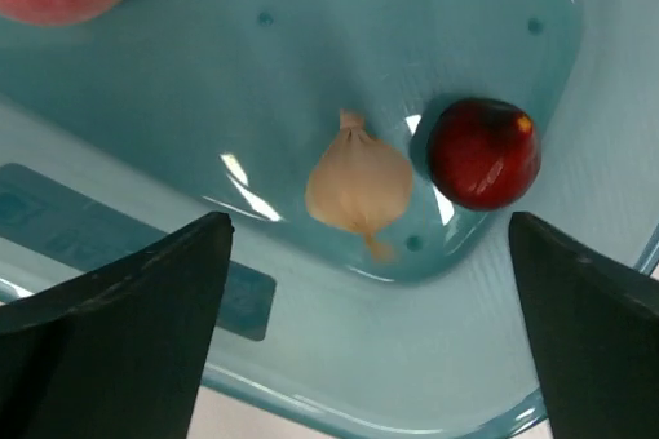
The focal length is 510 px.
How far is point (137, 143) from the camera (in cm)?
24.1
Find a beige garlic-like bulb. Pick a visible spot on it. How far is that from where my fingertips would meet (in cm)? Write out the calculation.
Where the fingertips would meet: at (368, 223), depth: about 14.9 cm
Beige garlic-like bulb: at (359, 187), depth: about 22.5 cm
Forward = object depth - fingertip depth = 22.5 - 14.9 = 7.6 cm
Right of the fingertips: about -0.6 cm
Down from the fingertips: about -0.5 cm
Distance = sqrt(forward^2 + right^2 + down^2) = sqrt(7.6^2 + (-0.6)^2 + (-0.5)^2) = 7.6 cm
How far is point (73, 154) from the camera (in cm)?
23.8
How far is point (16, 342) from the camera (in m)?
0.061
